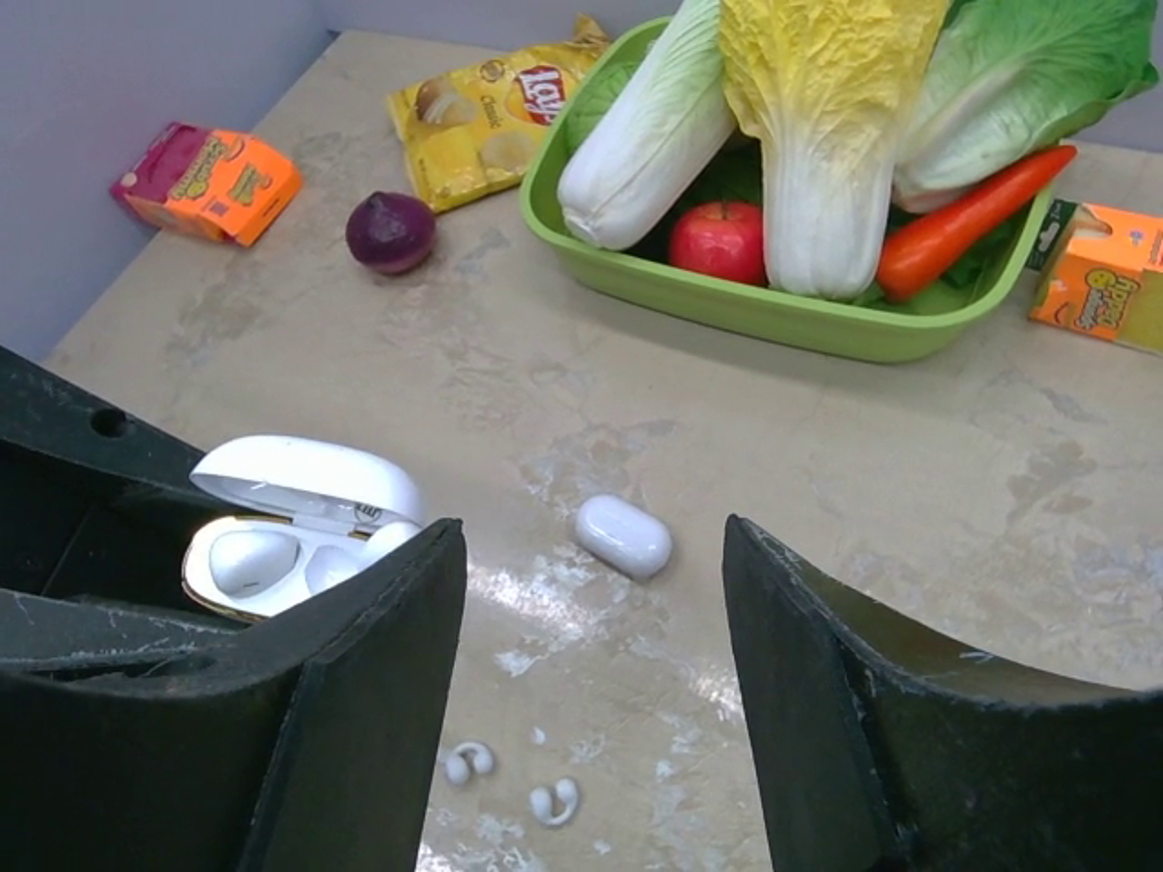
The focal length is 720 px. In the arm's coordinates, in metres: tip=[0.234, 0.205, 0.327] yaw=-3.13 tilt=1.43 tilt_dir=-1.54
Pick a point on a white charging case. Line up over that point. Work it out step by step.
White charging case: pixel (324, 495)
Going straight down, the gripper lands at: (688, 754)
Error right in the picture ≈ -0.055 m
Error up in the picture ≈ 0.008 m
Picture right, in the arm's axes = (cos(yaw), sin(yaw)) = (cos(-3.13), sin(-3.13)) = (-1.000, -0.012)
Picture up, in the arm's axes = (-sin(yaw), cos(yaw)) = (0.012, -1.000)
Move = error right × picture right + error up × picture up = -0.055 × (-1.000, -0.012) + 0.008 × (0.012, -1.000) = (0.055, -0.007) m
New position = tip + move = (0.234, 0.205) + (0.055, -0.007) = (0.289, 0.198) m
Length of the move = √(0.055² + (-0.007)²) = 0.055 m
Lined up before the move (within 0.02 m)? 0.055 ≥ 0.02, so no
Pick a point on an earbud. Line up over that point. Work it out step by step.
Earbud: pixel (567, 794)
Going straight down, the gripper lands at: (688, 754)
Error right in the picture ≈ -0.069 m
Error up in the picture ≈ -0.020 m
Picture right, in the arm's axes = (cos(yaw), sin(yaw)) = (cos(-3.13), sin(-3.13)) = (-1.000, -0.012)
Picture up, in the arm's axes = (-sin(yaw), cos(yaw)) = (0.012, -1.000)
Move = error right × picture right + error up × picture up = -0.069 × (-1.000, -0.012) + (-0.020) × (0.012, -1.000) = (0.069, 0.021) m
New position = tip + move = (0.234, 0.205) + (0.069, 0.021) = (0.303, 0.226) m
Length of the move = √(0.069² + 0.021²) = 0.072 m
Lined up before the move (within 0.02 m)? 0.072 ≥ 0.02, so no
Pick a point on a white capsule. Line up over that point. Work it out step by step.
White capsule: pixel (615, 531)
Going straight down, the gripper lands at: (688, 754)
Error right in the picture ≈ -0.035 m
Error up in the picture ≈ 0.130 m
Picture right, in the arm's axes = (cos(yaw), sin(yaw)) = (cos(-3.13), sin(-3.13)) = (-1.000, -0.012)
Picture up, in the arm's axes = (-sin(yaw), cos(yaw)) = (0.012, -1.000)
Move = error right × picture right + error up × picture up = -0.035 × (-1.000, -0.012) + 0.130 × (0.012, -1.000) = (0.037, -0.130) m
New position = tip + move = (0.234, 0.205) + (0.037, -0.130) = (0.271, 0.075) m
Length of the move = √(0.037² + (-0.130)²) = 0.135 m
Lined up before the move (within 0.02 m)? 0.135 ≥ 0.02, so no
